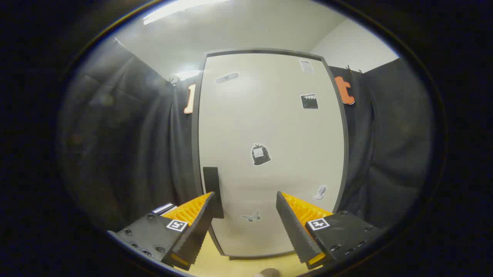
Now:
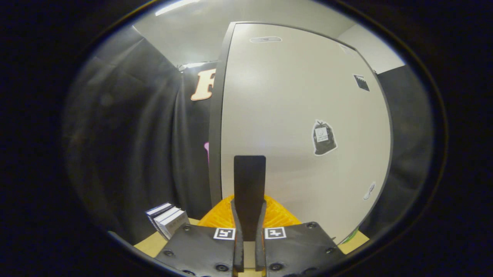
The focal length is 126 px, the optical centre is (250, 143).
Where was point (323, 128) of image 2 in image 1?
[259, 148]
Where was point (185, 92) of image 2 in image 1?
[178, 104]
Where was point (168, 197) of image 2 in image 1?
[169, 198]
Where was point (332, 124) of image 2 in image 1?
[267, 145]
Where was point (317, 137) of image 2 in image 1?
[254, 154]
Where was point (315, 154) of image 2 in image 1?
[254, 165]
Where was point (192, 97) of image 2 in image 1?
[185, 111]
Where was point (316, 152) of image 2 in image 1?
[255, 163]
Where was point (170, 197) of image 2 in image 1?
[171, 198]
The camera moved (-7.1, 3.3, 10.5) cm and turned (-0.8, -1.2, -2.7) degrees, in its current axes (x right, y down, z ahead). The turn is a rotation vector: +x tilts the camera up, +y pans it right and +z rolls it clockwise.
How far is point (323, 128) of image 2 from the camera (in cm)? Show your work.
Same point in image 1: (259, 148)
Lens distortion: too large to triangulate
Depth ≈ 15.3 cm
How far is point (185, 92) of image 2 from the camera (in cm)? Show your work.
Same point in image 1: (178, 104)
Lens distortion: too large to triangulate
Depth ≈ 74.8 cm
